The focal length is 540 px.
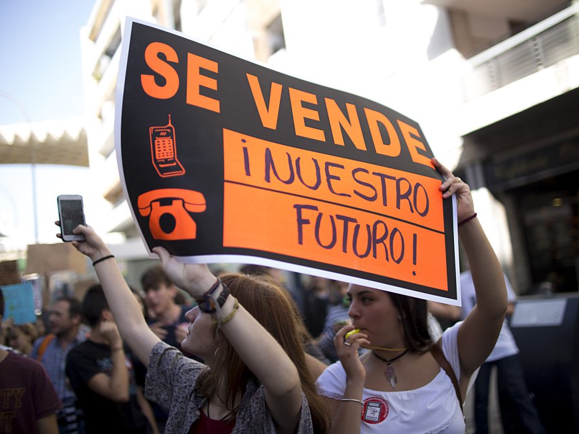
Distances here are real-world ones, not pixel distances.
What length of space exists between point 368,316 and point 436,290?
1.46 ft

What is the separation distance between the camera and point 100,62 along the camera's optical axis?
1227 inches

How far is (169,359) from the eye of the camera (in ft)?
6.82

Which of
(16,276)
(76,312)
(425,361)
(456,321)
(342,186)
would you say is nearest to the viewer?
(342,186)

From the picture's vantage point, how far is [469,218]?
2.07m

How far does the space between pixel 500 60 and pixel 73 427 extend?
34.8 ft

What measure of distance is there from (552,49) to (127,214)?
77.5ft

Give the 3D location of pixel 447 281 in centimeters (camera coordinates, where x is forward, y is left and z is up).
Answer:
(197, -58, -24)

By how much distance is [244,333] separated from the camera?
4.68ft

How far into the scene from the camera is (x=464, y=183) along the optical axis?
6.98ft

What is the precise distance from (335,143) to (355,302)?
751mm

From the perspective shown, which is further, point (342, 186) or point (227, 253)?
point (342, 186)

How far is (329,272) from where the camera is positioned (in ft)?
5.48

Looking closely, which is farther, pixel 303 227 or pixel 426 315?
pixel 426 315

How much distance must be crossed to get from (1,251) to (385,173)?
824cm

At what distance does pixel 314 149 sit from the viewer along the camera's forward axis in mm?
1884

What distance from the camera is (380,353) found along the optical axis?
2.31 meters

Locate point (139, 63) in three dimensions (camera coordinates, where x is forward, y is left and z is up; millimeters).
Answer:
(1633, 457, 469)

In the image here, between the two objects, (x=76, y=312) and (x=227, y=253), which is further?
(x=76, y=312)

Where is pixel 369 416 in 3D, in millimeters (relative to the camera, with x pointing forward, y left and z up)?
(2111, -312, -782)

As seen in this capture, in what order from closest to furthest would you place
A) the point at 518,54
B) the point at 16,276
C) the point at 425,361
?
the point at 425,361 < the point at 16,276 < the point at 518,54

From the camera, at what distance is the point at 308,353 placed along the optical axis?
316 centimetres

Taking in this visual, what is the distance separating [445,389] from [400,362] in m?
0.21
